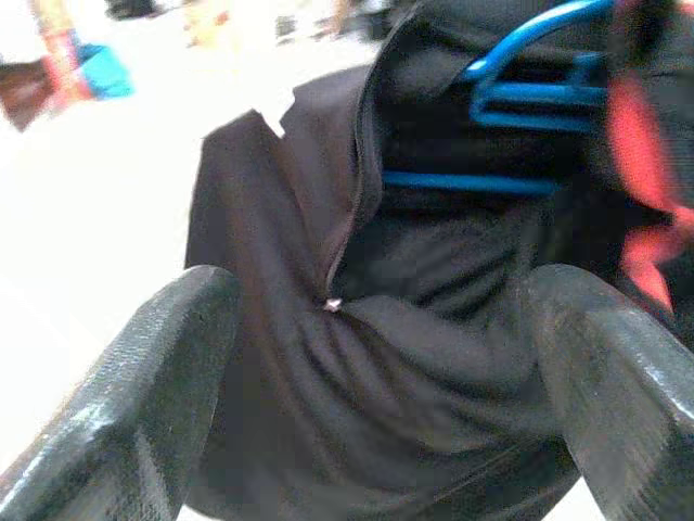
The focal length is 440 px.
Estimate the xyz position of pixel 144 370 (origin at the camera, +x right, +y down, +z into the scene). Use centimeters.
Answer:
(-2.9, 1.5, 6.2)

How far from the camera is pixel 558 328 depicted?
84mm

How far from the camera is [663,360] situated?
62 millimetres

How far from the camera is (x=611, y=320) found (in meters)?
0.072

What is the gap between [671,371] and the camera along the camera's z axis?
0.061 metres

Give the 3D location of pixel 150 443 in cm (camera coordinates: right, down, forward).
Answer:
(-2.8, 2.5, 6.1)

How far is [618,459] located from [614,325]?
0.020m

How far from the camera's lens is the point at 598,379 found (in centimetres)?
7.3

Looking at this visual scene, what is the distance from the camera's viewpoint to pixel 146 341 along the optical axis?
66 mm

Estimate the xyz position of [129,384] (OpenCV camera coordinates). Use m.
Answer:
(-0.030, 0.016, 0.059)

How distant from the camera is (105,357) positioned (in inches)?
2.47

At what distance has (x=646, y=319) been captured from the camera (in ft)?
0.234

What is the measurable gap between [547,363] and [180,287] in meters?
0.074

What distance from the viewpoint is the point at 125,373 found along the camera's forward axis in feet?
0.198

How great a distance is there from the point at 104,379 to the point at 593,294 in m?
0.082
